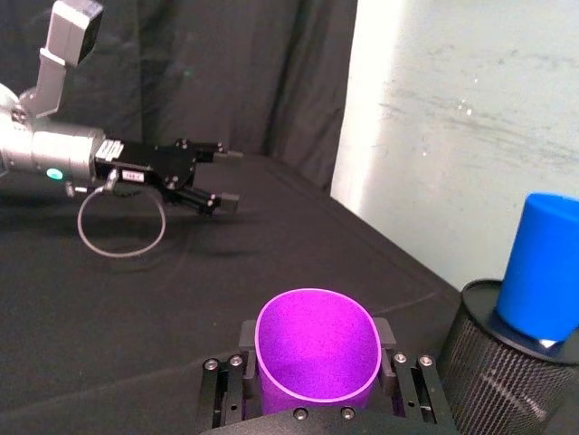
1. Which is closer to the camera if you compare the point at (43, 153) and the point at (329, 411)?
the point at (329, 411)
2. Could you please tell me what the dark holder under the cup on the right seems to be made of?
Black metal mesh
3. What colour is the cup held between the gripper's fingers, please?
Purple
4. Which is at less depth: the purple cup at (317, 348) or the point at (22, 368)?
the purple cup at (317, 348)
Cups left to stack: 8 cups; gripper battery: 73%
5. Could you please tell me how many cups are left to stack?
8 cups
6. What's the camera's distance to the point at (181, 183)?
36.1 cm
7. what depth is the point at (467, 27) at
71.0 cm
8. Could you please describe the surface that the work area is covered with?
The work area is covered with a dark cloth.
